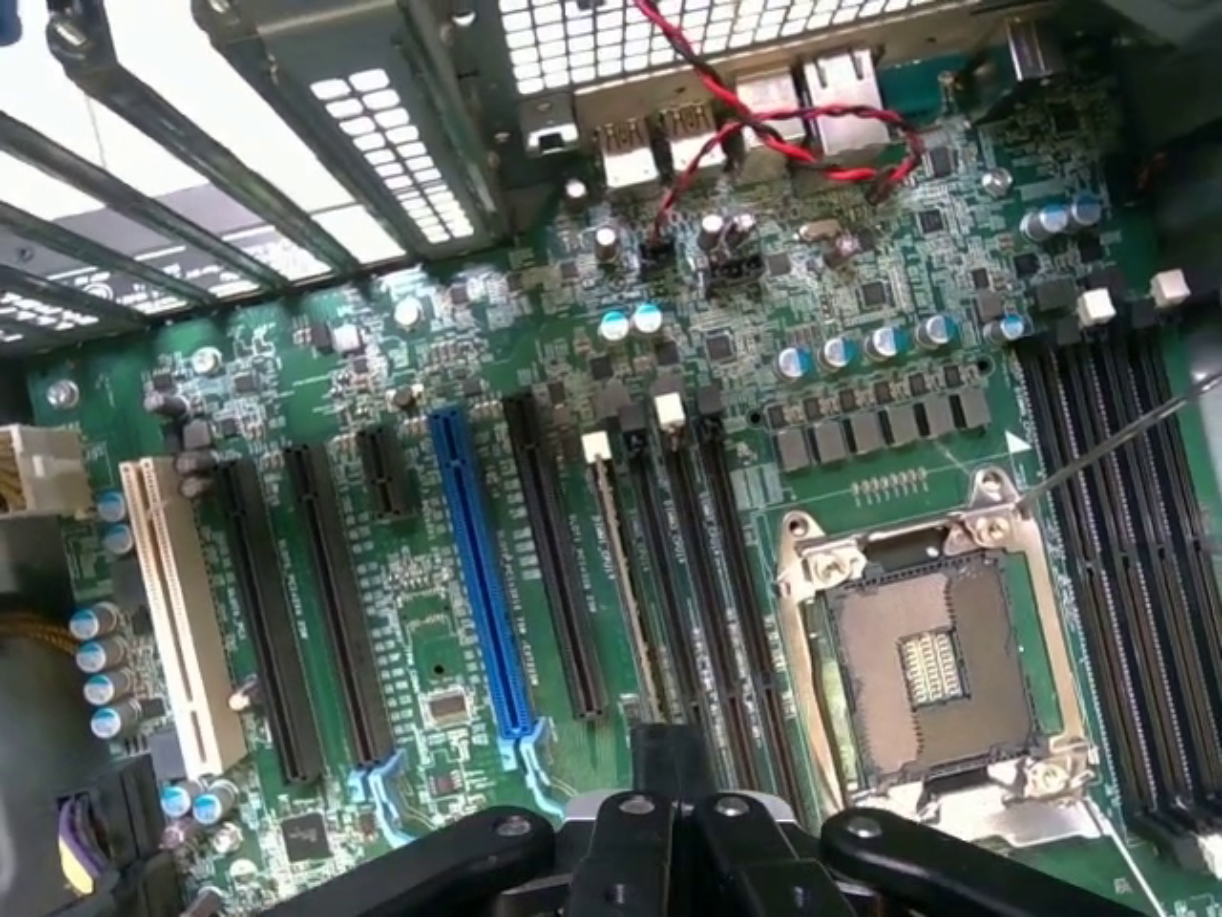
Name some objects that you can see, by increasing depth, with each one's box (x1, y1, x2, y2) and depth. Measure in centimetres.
- white expansion slot: [120, 458, 248, 779]; 19.5 cm
- black memory slot: [697, 413, 804, 810]; 19.9 cm
- cylindrical capacitor: [594, 225, 621, 264]; 20.0 cm
- cylindrical capacitor: [697, 212, 726, 252]; 20.0 cm
- black memory slot: [283, 445, 395, 766]; 20.1 cm
- cylindrical capacitor: [90, 697, 143, 741]; 20.1 cm
- cylindrical capacitor: [82, 669, 134, 707]; 20.1 cm
- cylindrical capacitor: [67, 602, 120, 642]; 20.1 cm
- cylindrical capacitor: [74, 636, 128, 674]; 20.1 cm
- cylindrical capacitor: [193, 779, 239, 827]; 20.2 cm
- black memory slot: [502, 392, 607, 720]; 20.2 cm
- cylindrical capacitor: [815, 336, 855, 373]; 20.3 cm
- cylindrical capacitor: [983, 315, 1027, 346]; 20.3 cm
- cylindrical capacitor: [915, 313, 957, 350]; 20.3 cm
- cylindrical capacitor: [1020, 204, 1069, 245]; 20.3 cm
- cylindrical capacitor: [143, 392, 189, 418]; 20.3 cm
- blue expansion slot: [428, 407, 535, 739]; 20.4 cm
- black memory slot: [216, 458, 325, 783]; 20.4 cm
- black memory slot: [663, 437, 760, 789]; 20.6 cm
- green computer motherboard: [29, 61, 1222, 915]; 21.2 cm

